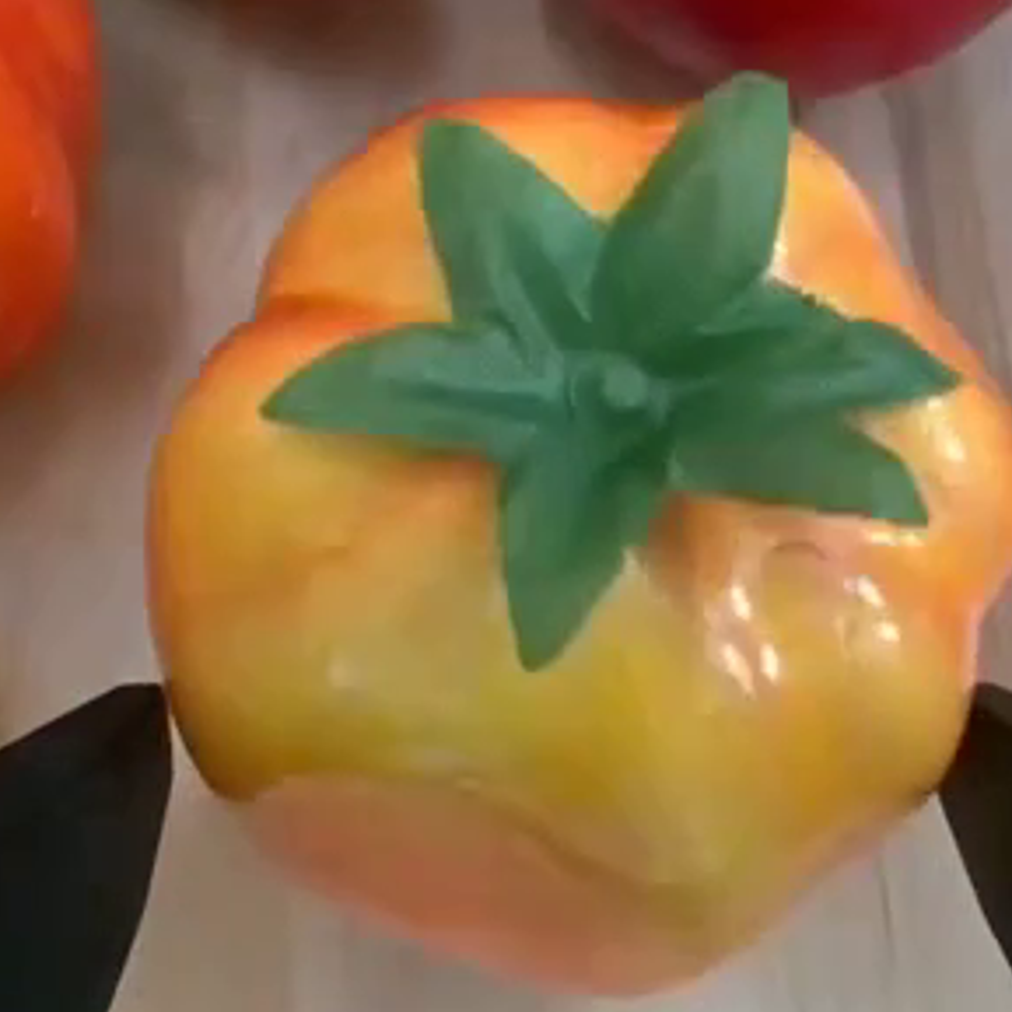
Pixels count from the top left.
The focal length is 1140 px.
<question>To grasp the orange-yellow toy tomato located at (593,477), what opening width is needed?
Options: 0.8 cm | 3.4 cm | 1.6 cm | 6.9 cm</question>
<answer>6.9 cm</answer>
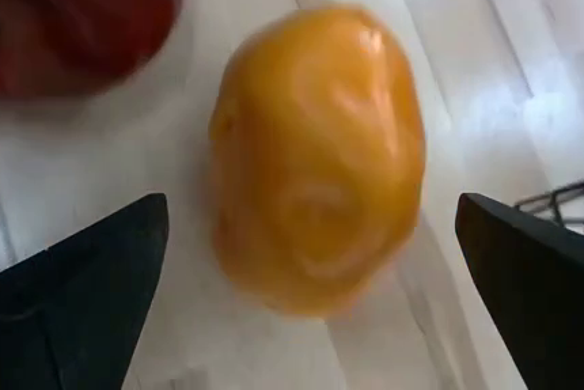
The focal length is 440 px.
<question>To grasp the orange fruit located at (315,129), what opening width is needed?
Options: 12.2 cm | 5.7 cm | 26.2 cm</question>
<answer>5.7 cm</answer>
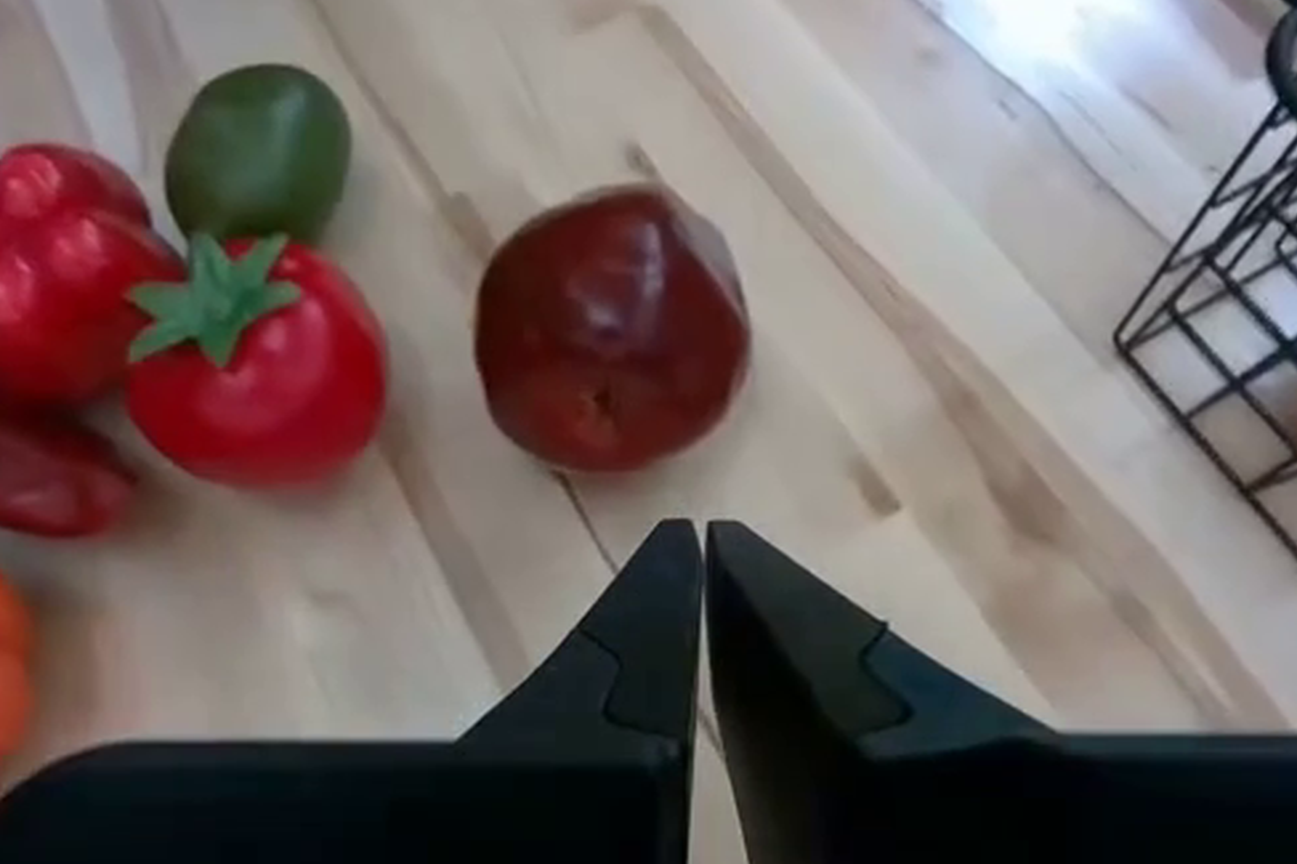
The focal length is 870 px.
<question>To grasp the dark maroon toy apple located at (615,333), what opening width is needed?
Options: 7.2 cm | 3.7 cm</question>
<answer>7.2 cm</answer>
